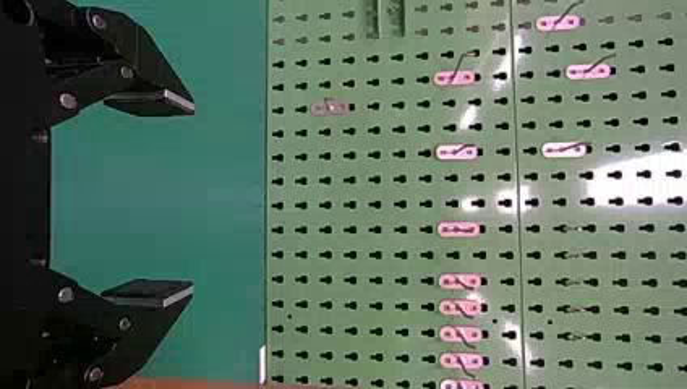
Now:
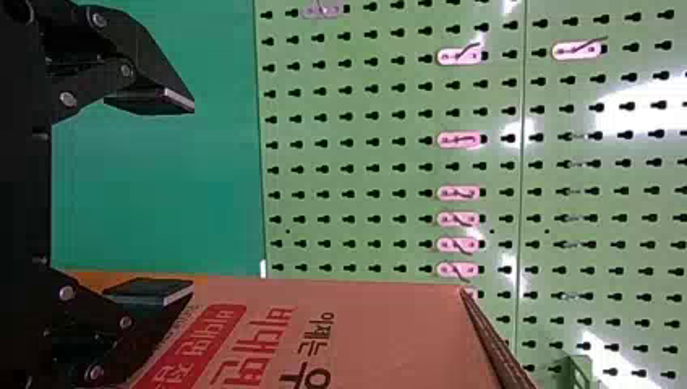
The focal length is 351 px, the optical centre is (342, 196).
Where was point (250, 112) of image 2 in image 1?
[258, 197]
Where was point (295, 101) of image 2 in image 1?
[301, 188]
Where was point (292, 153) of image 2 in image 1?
[296, 236]
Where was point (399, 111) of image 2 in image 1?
[400, 200]
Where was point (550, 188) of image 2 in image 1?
[549, 278]
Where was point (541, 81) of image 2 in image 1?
[534, 175]
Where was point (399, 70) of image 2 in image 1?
[400, 163]
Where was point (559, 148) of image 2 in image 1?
[555, 239]
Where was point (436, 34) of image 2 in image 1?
[434, 132]
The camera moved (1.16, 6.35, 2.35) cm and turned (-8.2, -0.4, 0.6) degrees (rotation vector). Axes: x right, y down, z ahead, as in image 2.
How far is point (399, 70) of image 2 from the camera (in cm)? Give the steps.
In image 1: (400, 163)
Lens distortion: small
With the camera's turn undone = (400, 163) rotated by (8.2, 0.4, -0.6) degrees = (403, 111)
Disparity in y = 111 - 70 = 41 px
Pixels from centre = 111 - 196 = -85 px
Depth = (focal length * move down - pixels from centre * move ahead) / disparity = (351 * 6.35 - (-85) * 2.35) / 41 = (2228.85 - (-199.75)) / 41 = 2428.6 / 41 = 59.2 cm
